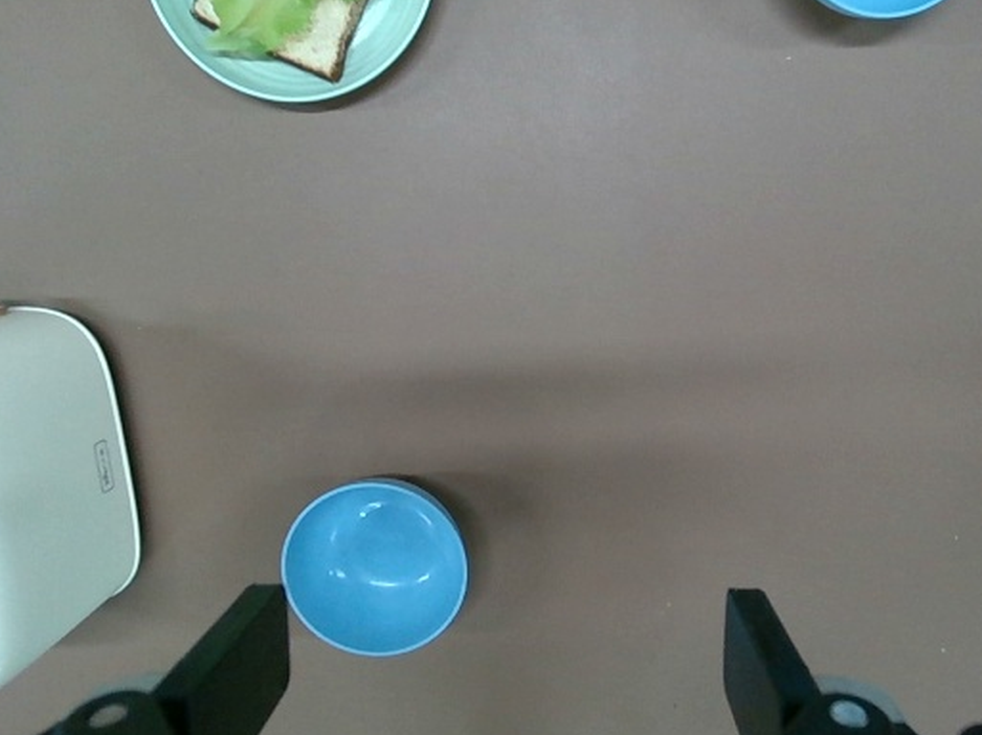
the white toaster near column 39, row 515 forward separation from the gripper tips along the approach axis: 12in
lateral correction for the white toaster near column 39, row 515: left
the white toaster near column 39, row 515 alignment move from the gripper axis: left by 12in and down by 3in
